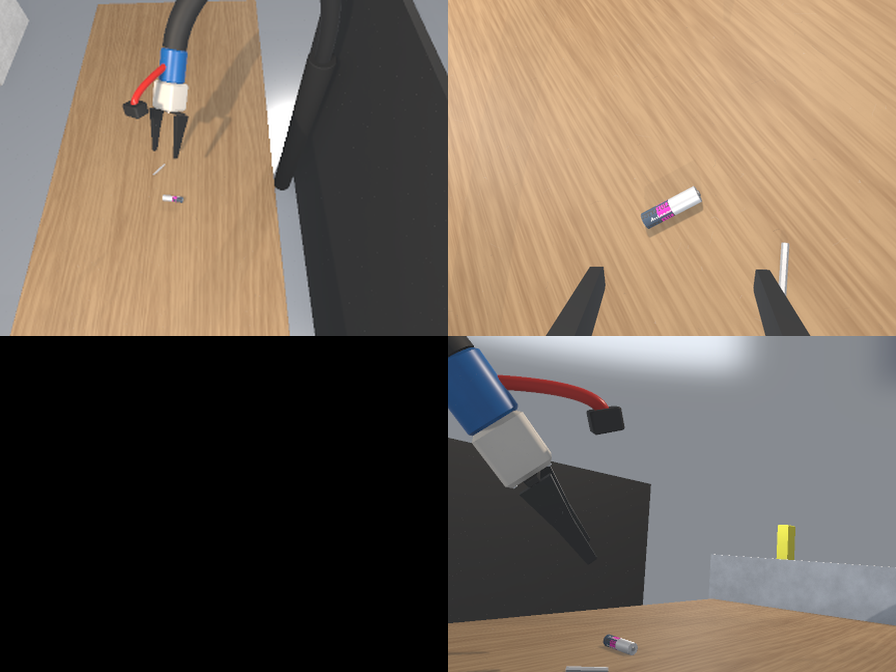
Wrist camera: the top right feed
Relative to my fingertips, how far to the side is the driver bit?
About 74 millimetres right, I think.
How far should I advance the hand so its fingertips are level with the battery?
About 113 millimetres, forward only.
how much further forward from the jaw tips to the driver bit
About 75 millimetres.
